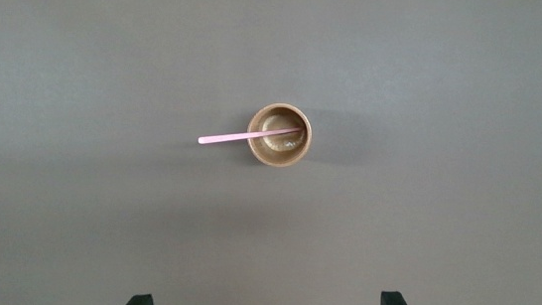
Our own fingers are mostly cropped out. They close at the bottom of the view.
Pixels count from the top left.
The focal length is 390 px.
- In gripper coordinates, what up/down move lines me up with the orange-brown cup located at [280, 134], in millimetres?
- You'd move 47 mm up.
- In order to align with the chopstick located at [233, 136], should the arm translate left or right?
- Easy: left.
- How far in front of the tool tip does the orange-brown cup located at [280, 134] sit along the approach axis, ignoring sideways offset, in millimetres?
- Roughly 445 mm ahead of the tips.
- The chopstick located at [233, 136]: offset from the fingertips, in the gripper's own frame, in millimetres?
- Move the gripper 72 mm left, 46 mm up and 408 mm forward.
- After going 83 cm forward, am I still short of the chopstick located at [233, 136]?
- no
